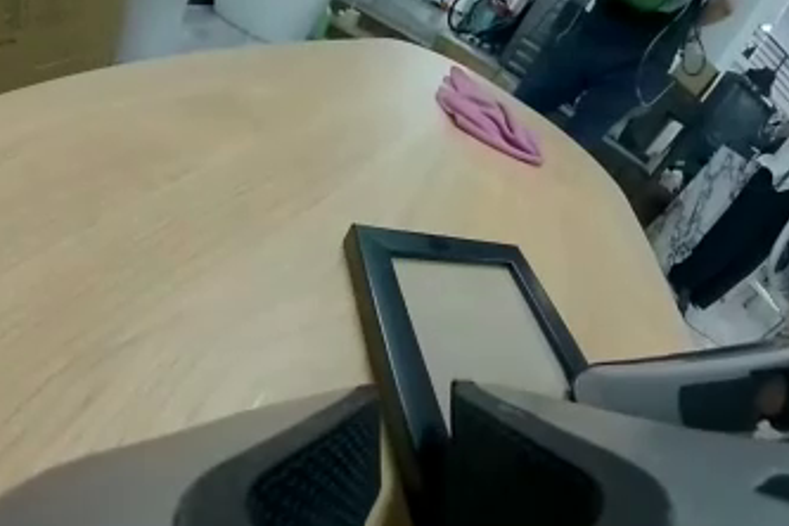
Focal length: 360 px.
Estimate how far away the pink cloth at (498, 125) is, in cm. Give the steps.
Real span ~ 15.5 cm
Opposite edges: (441, 84), (541, 156)
Span in the image = sqrt((541 - 441)**2 + (156 - 84)**2) = 123 px
Distance = focal length * real span / span in the image = 360 * 15.5 / 123 = 45.4 cm
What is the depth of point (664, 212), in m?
2.202
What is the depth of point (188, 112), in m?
0.185
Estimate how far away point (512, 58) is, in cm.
241.8
